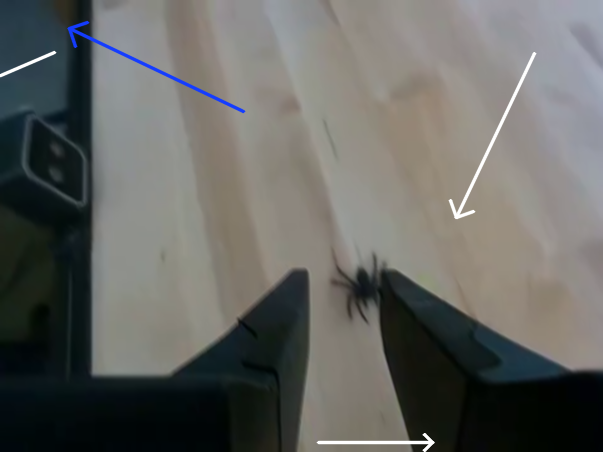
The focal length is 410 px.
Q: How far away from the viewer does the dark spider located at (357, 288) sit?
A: 20.0 cm
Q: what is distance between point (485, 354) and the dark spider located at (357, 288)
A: 13.7 cm
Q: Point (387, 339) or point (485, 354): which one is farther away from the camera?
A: Point (387, 339)
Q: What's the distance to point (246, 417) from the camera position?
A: 3.9 cm
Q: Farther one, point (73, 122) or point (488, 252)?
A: Point (73, 122)
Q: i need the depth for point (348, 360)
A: 18.6 cm
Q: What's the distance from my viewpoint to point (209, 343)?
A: 20.2 cm
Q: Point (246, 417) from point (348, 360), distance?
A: 15.6 cm
